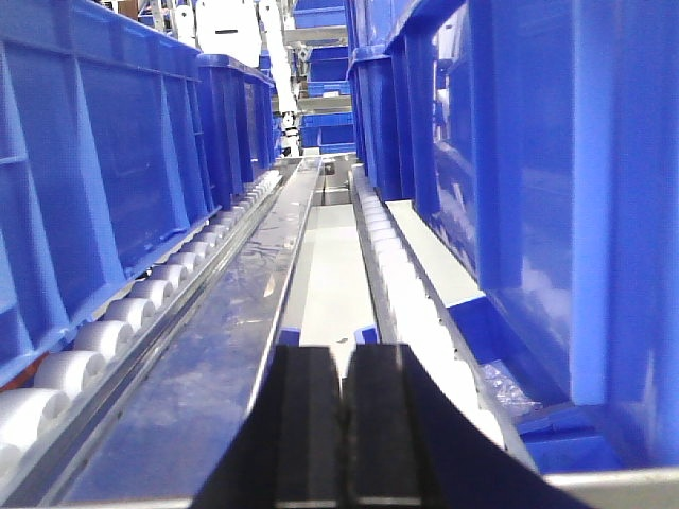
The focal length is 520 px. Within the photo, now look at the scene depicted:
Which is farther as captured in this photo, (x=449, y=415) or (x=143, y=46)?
(x=143, y=46)

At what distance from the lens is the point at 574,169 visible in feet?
0.529

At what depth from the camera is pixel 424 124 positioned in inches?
15.75

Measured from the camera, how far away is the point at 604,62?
149 mm

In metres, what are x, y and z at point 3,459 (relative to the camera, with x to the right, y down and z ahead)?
(-0.138, 0.092, 0.216)

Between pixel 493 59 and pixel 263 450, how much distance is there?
0.201 m

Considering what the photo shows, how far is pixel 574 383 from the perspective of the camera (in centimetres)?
18.0

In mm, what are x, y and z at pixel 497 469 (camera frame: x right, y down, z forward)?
(20, 30, 69)

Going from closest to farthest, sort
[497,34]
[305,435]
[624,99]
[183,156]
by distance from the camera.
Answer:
[305,435], [624,99], [497,34], [183,156]

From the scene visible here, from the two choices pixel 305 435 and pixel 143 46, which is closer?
pixel 305 435

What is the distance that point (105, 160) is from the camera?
324mm

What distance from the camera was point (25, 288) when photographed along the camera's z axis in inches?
9.02

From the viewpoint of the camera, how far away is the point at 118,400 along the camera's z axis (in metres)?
0.262

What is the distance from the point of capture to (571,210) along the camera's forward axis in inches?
6.75

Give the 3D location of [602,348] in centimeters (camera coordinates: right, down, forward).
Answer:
(8.6, 3.7, 17.4)

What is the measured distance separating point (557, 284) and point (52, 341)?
0.215 meters

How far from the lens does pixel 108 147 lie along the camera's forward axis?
0.328m

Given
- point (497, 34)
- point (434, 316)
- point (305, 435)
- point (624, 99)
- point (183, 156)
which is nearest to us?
point (305, 435)

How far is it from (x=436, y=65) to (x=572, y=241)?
0.213 meters

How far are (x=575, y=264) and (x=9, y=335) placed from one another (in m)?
0.216

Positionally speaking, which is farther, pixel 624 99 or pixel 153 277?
pixel 153 277

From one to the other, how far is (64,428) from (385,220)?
1.270ft

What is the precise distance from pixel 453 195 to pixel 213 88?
0.336 meters
